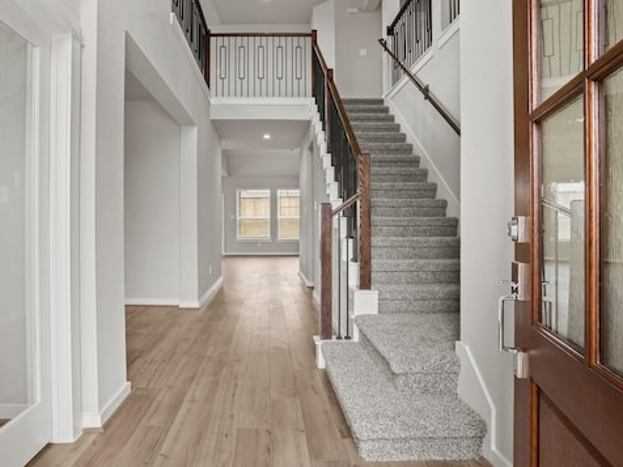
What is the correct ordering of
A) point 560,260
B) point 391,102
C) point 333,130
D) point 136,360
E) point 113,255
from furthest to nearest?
1. point 391,102
2. point 333,130
3. point 136,360
4. point 113,255
5. point 560,260

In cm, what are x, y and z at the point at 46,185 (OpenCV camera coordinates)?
(-126, -23, 209)

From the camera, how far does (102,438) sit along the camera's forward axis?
89.5 inches

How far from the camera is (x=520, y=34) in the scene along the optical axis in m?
1.18

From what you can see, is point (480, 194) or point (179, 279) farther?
point (179, 279)

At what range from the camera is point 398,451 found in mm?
2230

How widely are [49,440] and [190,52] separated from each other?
401 centimetres

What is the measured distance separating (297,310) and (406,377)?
3236mm

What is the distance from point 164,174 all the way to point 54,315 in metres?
3.88

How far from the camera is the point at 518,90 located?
122 cm

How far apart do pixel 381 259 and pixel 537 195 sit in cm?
276

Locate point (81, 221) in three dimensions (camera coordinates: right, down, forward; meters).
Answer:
(-1.20, -0.06, 2.30)

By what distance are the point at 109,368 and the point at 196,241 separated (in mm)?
3191

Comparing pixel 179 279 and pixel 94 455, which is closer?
pixel 94 455

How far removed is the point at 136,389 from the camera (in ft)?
9.77

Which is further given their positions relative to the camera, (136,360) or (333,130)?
(333,130)

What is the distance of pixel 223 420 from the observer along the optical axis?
8.37 ft

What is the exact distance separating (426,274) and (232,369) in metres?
1.69

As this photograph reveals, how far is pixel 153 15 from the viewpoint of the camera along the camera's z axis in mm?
3395

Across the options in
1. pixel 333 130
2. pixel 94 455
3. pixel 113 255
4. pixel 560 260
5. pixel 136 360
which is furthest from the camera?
pixel 333 130

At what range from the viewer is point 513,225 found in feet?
3.93

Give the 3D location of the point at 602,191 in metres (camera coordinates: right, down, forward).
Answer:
(0.51, -0.07, 0.86)

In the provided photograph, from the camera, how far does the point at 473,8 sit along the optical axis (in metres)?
2.32
